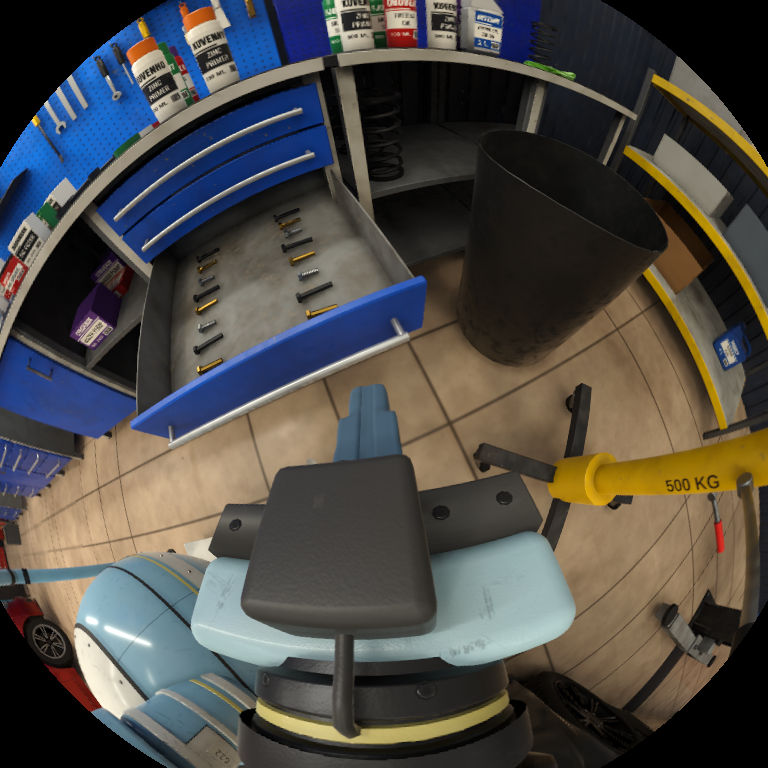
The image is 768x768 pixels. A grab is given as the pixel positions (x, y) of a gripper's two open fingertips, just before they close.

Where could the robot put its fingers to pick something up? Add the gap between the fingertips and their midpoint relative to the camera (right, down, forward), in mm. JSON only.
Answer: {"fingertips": [[296, 303], [336, 282]], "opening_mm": 87, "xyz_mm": [-130, -175, 478]}

